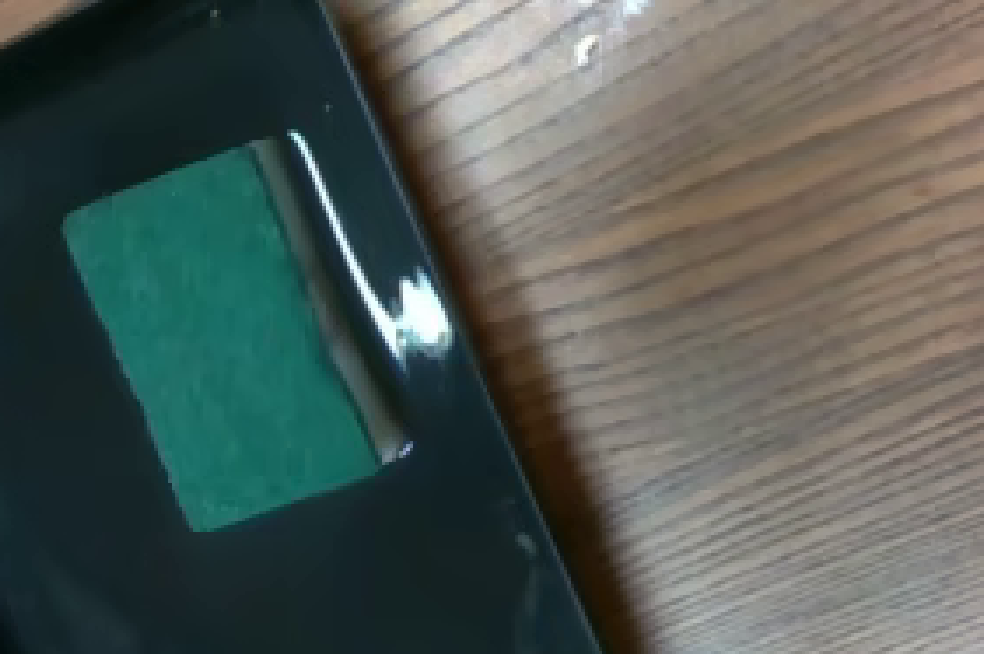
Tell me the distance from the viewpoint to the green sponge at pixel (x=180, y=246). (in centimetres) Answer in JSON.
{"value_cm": 28.5}
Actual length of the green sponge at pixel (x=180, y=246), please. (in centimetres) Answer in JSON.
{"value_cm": 8.9}
